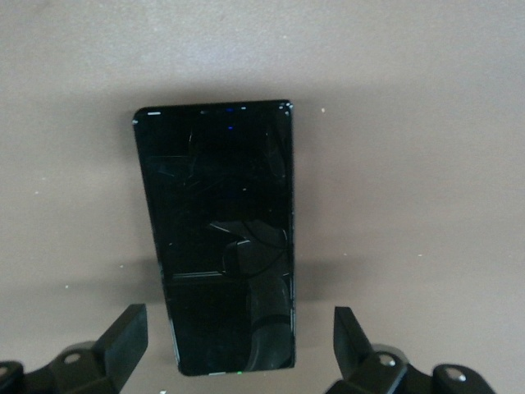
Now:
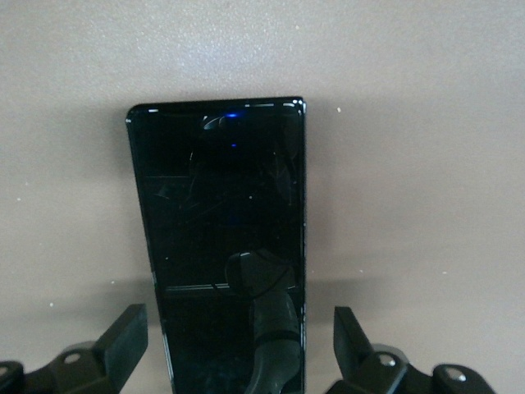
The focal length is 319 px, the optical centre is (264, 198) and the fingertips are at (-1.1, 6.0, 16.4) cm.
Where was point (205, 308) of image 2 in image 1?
[205, 288]
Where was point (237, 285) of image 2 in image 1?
[234, 271]
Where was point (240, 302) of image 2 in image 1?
[237, 286]
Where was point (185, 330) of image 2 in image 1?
[188, 307]
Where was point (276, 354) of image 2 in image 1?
[271, 337]
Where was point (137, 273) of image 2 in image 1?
[143, 257]
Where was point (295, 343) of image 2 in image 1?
[289, 326]
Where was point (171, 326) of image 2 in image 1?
[175, 304]
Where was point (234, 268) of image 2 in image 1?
[231, 256]
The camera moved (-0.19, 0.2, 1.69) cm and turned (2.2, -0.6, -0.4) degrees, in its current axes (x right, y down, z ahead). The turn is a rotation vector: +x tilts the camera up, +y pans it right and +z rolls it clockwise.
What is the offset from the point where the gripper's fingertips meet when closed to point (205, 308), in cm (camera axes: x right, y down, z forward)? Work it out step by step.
In image 1: (205, 288)
Lens distortion: small
With the camera's turn undone = (205, 288) rotated by (-2.2, 0.6, 0.4) degrees = (207, 301)
Parallax in y = 301 - 308 = -7 px, too small to triangulate
Depth ~ 15.0 cm
Right of the camera = (x - centre x) * depth / focal length = (205 - 264) * 15.0 / 319 = -2.8 cm
Down from the camera = (y - centre y) * depth / focal length = (308 - 198) * 15.0 / 319 = 5.2 cm
Offset = (right, down, depth) - fingertips = (-2.8, 5.2, 15.0) - (-1.1, 6.0, 16.4) = (-1.7, -0.8, -1.4) cm
Between the fingers? yes
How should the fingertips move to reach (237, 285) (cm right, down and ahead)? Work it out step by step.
In image 1: (234, 271)
Lens distortion: small
With the camera's turn undone = (234, 271) rotated by (-2.2, 0.6, 0.4) degrees = (237, 284)
Parallax in y = 284 - 285 = -1 px, too small to triangulate
Depth ~ 14.7 cm
Right of the camera = (x - centre x) * depth / focal length = (237 - 264) * 14.7 / 319 = -1.2 cm
Down from the camera = (y - centre y) * depth / focal length = (285 - 198) * 14.7 / 319 = 4.0 cm
Offset = (right, down, depth) - fingertips = (-1.2, 4.0, 14.7) - (-1.1, 6.0, 16.4) = (-0.1, -2.0, -1.7) cm
Between the fingers? no
